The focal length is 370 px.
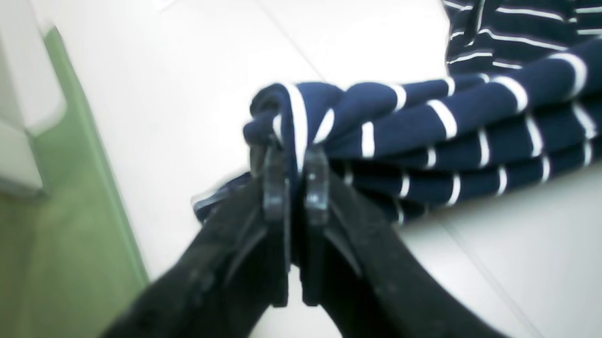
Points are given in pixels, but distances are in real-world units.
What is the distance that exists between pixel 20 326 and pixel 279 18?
480 millimetres

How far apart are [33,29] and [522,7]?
0.65m

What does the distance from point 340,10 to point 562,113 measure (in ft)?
0.93

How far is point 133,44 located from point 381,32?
1.101 ft

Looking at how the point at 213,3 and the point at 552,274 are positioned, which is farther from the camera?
the point at 213,3

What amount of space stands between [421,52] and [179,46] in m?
0.31

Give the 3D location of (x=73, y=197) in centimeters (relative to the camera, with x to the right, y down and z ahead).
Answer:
(-27.4, 3.5, 44.3)

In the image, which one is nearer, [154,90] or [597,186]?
[597,186]

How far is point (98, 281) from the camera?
397 mm

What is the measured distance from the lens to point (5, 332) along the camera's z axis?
0.41 m

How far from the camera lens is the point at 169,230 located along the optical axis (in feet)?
1.37

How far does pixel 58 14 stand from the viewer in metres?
0.57

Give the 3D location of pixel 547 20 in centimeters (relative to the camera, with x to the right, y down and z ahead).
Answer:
(25.7, -15.5, 39.7)

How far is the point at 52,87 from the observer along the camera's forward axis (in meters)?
0.51

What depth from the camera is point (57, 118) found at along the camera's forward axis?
49.0 centimetres

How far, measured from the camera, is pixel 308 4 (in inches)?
19.20

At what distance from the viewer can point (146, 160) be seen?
0.46 metres

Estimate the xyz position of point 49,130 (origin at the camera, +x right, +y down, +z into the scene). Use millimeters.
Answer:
(-330, -50, 487)

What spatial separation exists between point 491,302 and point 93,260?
1.367ft

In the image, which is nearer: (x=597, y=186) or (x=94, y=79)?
(x=597, y=186)

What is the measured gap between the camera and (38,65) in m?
0.53
